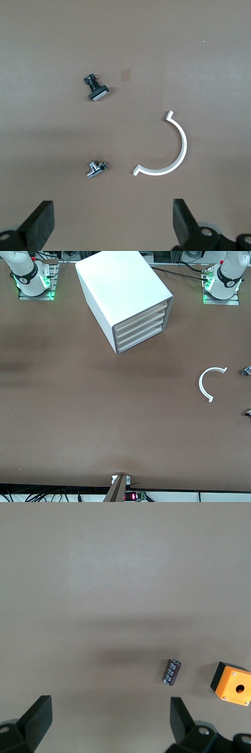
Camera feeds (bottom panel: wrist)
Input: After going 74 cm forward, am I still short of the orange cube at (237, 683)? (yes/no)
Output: No
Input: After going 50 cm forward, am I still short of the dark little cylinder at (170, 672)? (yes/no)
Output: No
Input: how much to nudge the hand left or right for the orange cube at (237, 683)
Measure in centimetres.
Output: 27.6 cm to the right, more or less.
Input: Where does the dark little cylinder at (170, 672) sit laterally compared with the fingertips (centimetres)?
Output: Probably 12.5 cm to the right.
